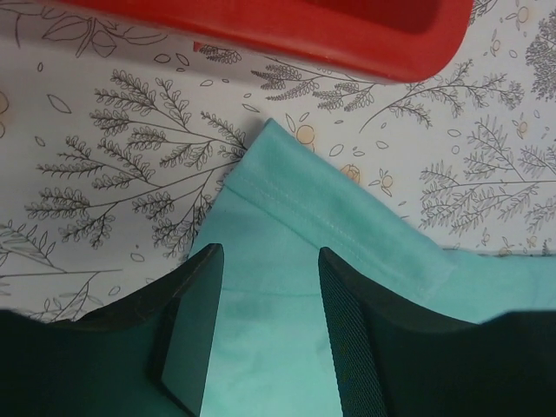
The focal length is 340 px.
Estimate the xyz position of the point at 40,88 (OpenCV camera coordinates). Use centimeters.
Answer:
(-9.4, -5.0, 13.7)

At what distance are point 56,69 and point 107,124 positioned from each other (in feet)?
0.090

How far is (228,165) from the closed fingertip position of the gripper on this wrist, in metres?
0.051

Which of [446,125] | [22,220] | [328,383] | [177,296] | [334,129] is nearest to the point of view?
[177,296]

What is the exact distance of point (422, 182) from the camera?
0.219 m

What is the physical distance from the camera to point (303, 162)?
0.184 m

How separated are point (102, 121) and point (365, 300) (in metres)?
0.131

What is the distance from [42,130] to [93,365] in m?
0.127

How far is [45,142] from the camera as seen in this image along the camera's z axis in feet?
0.467

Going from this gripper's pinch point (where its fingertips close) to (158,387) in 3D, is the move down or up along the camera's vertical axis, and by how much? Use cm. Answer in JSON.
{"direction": "down", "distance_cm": 1.8}

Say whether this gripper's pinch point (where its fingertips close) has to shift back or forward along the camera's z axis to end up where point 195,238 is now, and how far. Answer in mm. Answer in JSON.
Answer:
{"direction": "forward", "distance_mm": 27}

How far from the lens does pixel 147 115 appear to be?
0.153 meters

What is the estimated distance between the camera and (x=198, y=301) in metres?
0.103

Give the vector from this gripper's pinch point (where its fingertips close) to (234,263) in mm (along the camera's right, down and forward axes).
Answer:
(-19, 11, 39)

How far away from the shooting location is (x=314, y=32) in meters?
0.089

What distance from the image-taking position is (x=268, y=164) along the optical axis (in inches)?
6.93

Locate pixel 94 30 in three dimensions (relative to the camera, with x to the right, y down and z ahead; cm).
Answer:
(-7.2, -7.4, 13.7)

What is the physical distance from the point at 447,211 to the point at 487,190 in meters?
0.038

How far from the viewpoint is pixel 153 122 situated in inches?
6.10

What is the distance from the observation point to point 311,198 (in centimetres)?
19.3

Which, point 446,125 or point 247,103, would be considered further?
point 446,125

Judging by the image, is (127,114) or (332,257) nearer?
(332,257)

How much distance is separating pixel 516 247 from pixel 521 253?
10mm

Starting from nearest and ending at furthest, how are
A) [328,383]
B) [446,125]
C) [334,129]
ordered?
[334,129] → [446,125] → [328,383]

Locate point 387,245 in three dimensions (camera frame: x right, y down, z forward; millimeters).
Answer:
(76, 22, 223)

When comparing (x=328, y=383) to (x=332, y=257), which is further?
(x=328, y=383)

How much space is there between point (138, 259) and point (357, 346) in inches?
4.96
